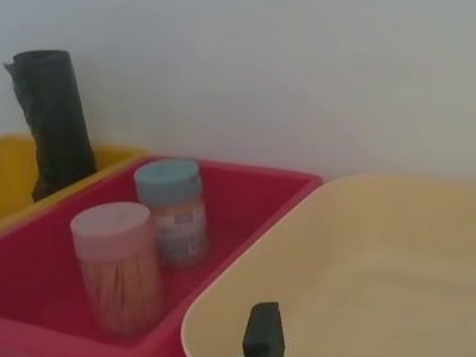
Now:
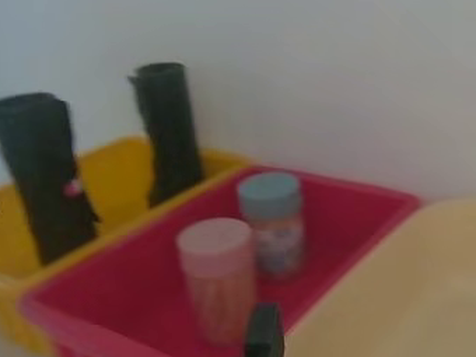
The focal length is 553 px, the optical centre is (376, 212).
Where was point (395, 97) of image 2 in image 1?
[291, 79]
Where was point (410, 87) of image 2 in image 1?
[306, 68]
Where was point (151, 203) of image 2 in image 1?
[37, 198]
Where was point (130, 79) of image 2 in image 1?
[8, 66]
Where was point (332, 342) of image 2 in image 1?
[240, 311]
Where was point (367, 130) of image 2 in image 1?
[265, 114]
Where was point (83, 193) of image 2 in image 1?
out of view
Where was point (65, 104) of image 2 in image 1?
out of view
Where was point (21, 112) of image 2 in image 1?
out of view
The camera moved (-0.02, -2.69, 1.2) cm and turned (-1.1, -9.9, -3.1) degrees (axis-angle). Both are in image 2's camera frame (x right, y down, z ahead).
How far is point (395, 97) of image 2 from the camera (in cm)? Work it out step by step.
Same point in image 1: (291, 79)
Lens distortion: small
Without the rotation = (291, 79) rotated by (1.1, 9.9, 3.1) degrees = (395, 67)
Disparity in y = 67 - 97 = -30 px
Pixels from centre = 67 - 212 = -145 px
Depth = (focal length * move down - pixels from centre * move ahead) / disparity = (553 * (-2.69) - (-145) * 1.2) / (-30) = (-1487.57 - (-174)) / (-30) = -1313.57 / (-30) = 43.8 cm
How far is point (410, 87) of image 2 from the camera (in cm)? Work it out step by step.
Same point in image 1: (306, 68)
Lens distortion: small
Without the rotation = (306, 68) rotated by (1.1, 9.9, 3.1) degrees = (410, 56)
Disparity in y = 56 - 87 = -31 px
Pixels from centre = 56 - 212 = -156 px
Depth = (focal length * move down - pixels from centre * move ahead) / disparity = (553 * (-2.69) - (-156) * 1.2) / (-31) = (-1487.57 - (-187.2)) / (-31) = -1300.37 / (-31) = 41.9 cm
